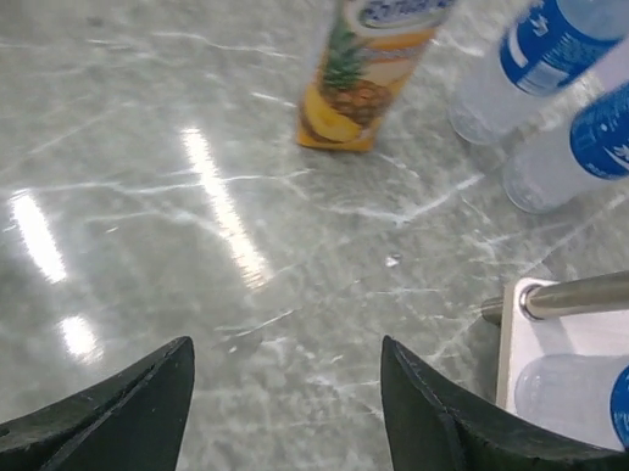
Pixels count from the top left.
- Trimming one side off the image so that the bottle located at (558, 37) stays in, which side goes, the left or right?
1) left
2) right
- 1) left
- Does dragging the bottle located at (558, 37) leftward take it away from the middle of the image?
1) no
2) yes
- 1) no
